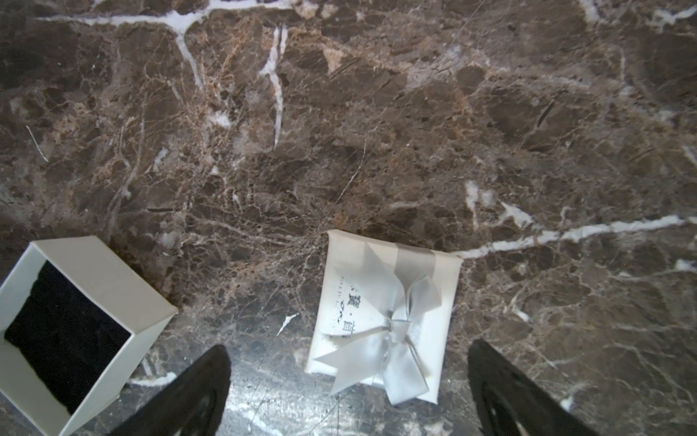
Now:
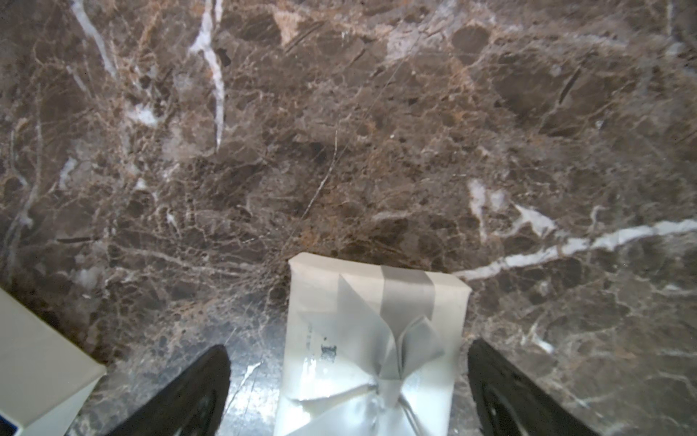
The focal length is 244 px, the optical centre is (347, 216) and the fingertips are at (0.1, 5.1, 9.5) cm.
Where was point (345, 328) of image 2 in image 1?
[368, 281]
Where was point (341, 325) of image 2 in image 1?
[365, 278]
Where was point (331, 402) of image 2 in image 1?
[354, 337]
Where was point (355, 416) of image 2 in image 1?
[372, 349]
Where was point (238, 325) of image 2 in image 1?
[281, 283]
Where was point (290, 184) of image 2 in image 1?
[328, 177]
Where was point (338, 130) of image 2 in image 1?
[367, 138]
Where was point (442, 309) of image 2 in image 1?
[441, 272]
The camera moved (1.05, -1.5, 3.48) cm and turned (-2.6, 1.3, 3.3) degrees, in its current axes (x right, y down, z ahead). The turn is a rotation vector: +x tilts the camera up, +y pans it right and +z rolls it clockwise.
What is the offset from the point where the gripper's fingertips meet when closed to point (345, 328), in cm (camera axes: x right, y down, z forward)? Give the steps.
Match in image 1: (368, 281)
Lens distortion: small
Without the rotation = (368, 281) rotated by (2.6, -1.3, -3.3) degrees = (366, 268)
Shift in y = 268 - 328 = -60 px
Pixels from centre = 268 - 216 = 52 px
Depth = (focal length * move down - pixels from centre * move ahead) / shift = (244 * (-1.5) - 52 * 3.48) / (-60) = (-366 - 180.96) / (-60) = -546.96 / (-60) = 9.1 cm
Right of the camera: about -0.1 cm
Down from the camera: about 3.9 cm
Offset = (right, down, depth) - fingertips = (-0.1, 3.9, 9.1) - (0.1, 5.1, 9.5) = (-0.2, -1.2, -0.4) cm
If I closed now, would that point be between the fingertips? maybe
